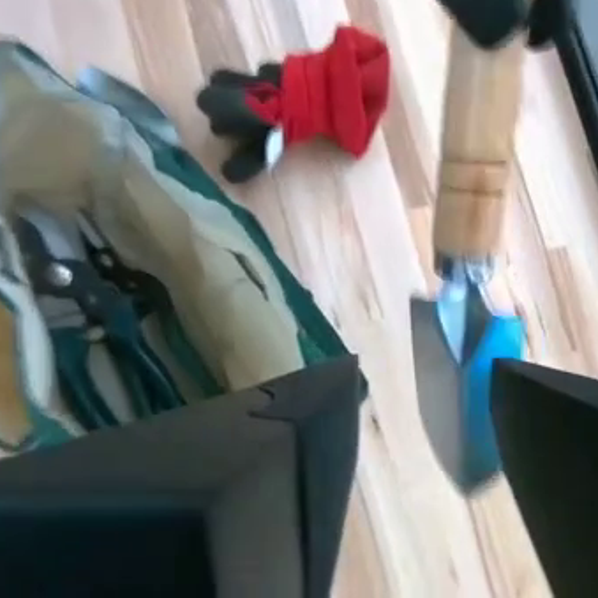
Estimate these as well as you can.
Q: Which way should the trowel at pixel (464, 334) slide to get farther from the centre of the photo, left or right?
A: right
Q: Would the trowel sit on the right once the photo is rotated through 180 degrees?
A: no
